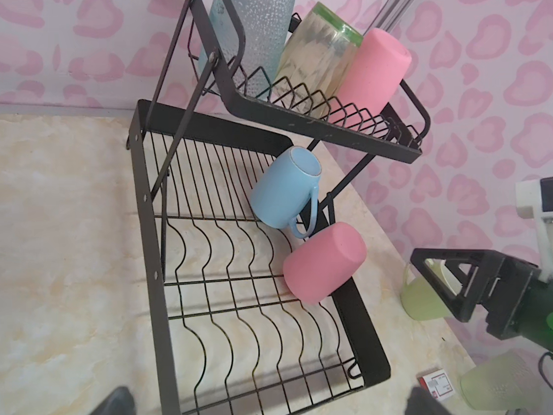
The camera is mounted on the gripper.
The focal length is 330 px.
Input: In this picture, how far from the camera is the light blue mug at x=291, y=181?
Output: 471 millimeters from the camera.
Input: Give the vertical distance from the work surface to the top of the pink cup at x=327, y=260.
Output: It reaches 129 millimeters.
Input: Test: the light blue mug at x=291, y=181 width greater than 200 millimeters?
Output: No.
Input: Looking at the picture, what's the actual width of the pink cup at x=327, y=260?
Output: About 71 millimeters, judging by the image.
